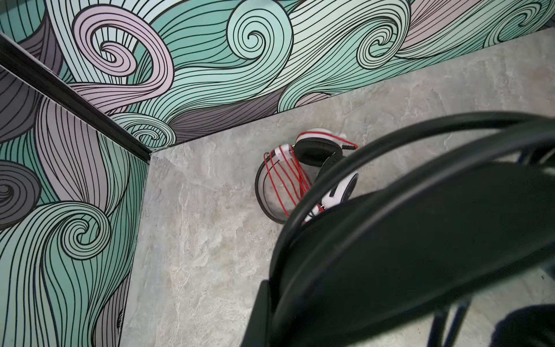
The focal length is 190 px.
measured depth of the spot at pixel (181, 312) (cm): 39.9
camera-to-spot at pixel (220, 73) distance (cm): 47.4
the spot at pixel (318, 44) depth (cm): 45.2
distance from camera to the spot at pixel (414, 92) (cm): 48.4
